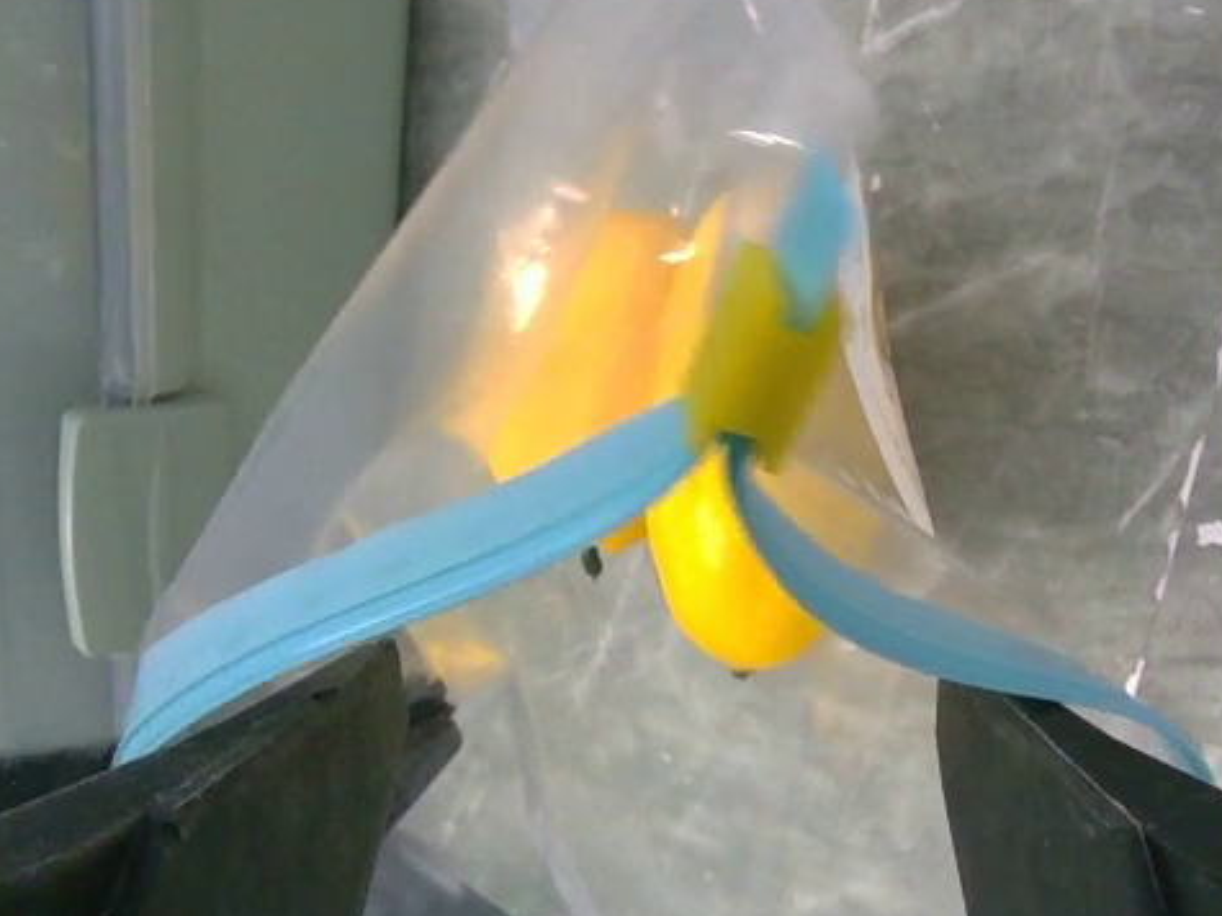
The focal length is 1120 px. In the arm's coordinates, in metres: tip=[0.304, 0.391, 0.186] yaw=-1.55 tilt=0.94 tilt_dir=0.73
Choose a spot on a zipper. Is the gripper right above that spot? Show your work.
Zipper: at (405, 567)
Spot straight below the gripper: (1157, 501)
Error right in the picture ≈ -0.004 m
Error up in the picture ≈ 0.021 m, after correcting for the viewing angle (in raw pixels, the point is below the landing spot)
Picture right, in the arm's axes = (cos(yaw), sin(yaw)) = (cos(-1.55), sin(-1.55)) = (0.021, -1.000)
Picture up, in the arm's axes = (-sin(yaw), cos(yaw)) = (1.000, 0.021)
Move = error right × picture right + error up × picture up = -0.004 × (0.021, -1.000) + 0.021 × (1.000, 0.021) = (0.021, 0.004) m
New position = tip + move = (0.304, 0.391) + (0.021, 0.004) = (0.325, 0.395) m
Length of the move = √(0.021² + 0.004²) = 0.021 m
Lined up (within 0.02 m)? 0.021 ≥ 0.02, so no
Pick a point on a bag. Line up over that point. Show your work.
Bag: at (685, 773)
Spot straight below the gripper: (1157, 501)
Error right in the picture ≈ -0.156 m
Error up in the picture ≈ -0.117 m
Picture right, in the arm's axes = (cos(yaw), sin(yaw)) = (cos(-1.55), sin(-1.55)) = (0.021, -1.000)
Picture up, in the arm's axes = (-sin(yaw), cos(yaw)) = (1.000, 0.021)
Move = error right × picture right + error up × picture up = -0.156 × (0.021, -1.000) + (-0.117) × (1.000, 0.021) = (-0.120, 0.154) m
New position = tip + move = (0.304, 0.391) + (-0.120, 0.154) = (0.184, 0.545) m
Length of the move = √((-0.120)² + 0.154²) = 0.195 m
Lined up already (within 0.02 m)? 0.195 ≥ 0.02, so no
